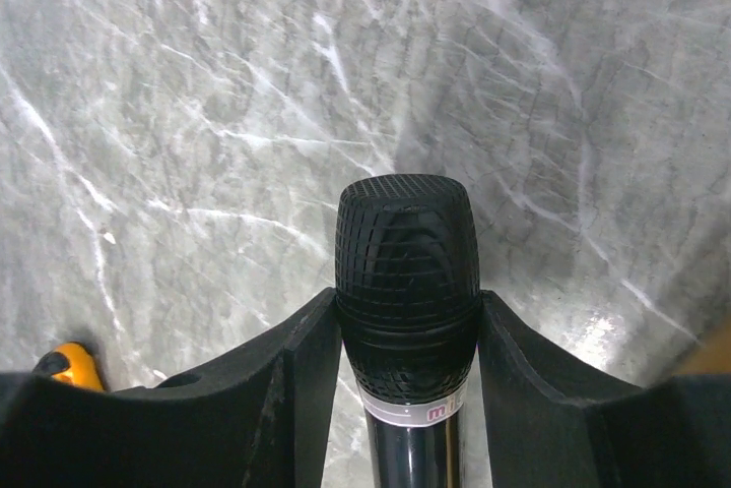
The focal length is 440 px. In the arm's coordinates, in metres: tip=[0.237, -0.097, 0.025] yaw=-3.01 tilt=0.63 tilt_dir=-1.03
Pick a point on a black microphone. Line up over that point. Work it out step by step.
Black microphone: at (407, 264)
Going straight down, the gripper lands at: (410, 297)
Offset right in the image: about 0.010 m
Offset up in the image: about 0.023 m
Image right, in the arm's axes = (cos(yaw), sin(yaw)) = (cos(-3.01), sin(-3.01)) = (-0.991, -0.131)
Image up, in the arm's axes = (-sin(yaw), cos(yaw)) = (0.131, -0.991)
Move = offset right * image right + offset up * image up = 0.010 * (-0.991, -0.131) + 0.023 * (0.131, -0.991) = (-0.007, -0.024) m
New position = tip + move = (0.237, -0.097) + (-0.007, -0.024) = (0.230, -0.121) m
Distance to move = sqrt((-0.007)^2 + (-0.024)^2) = 0.025 m
Lined up before the move (within 0.02 m)? 0.025 >= 0.02, so no
